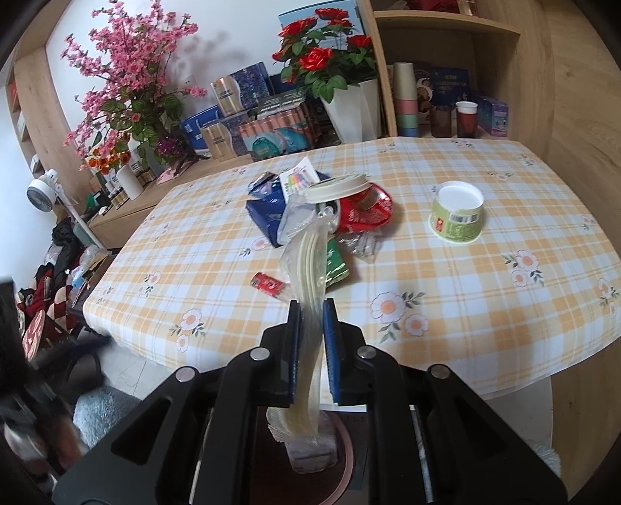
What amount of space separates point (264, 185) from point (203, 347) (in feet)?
1.197

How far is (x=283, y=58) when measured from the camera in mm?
464

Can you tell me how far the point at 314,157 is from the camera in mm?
579

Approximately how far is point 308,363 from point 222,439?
2.95 inches

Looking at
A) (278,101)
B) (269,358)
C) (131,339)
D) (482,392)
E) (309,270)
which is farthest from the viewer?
(278,101)

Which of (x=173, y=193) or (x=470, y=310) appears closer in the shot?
(x=470, y=310)

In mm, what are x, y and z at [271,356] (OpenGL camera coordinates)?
(-14, -38, -81)

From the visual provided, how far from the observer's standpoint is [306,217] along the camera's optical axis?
1.123ft

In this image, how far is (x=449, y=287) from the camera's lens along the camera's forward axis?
0.801 feet

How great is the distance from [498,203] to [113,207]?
1846mm

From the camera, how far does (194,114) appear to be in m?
0.943

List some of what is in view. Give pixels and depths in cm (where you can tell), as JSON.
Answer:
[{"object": "checked tablecloth", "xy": [427, 311], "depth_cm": 23.3}, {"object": "brown bin", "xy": [345, 459]}, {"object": "wooden shelf", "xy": [446, 22]}, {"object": "white wrapper", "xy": [310, 451]}, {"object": "cup lid", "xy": [337, 188], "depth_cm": 28.0}, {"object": "blue bag", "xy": [267, 212], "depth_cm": 38.8}]

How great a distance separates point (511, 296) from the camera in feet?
0.672

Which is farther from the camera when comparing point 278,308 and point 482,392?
point 278,308

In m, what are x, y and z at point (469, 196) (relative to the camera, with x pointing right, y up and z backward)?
(0.218, 0.076, -0.270)

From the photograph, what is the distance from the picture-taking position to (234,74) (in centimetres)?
64.5

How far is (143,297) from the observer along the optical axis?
0.375 metres

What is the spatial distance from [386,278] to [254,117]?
730 mm
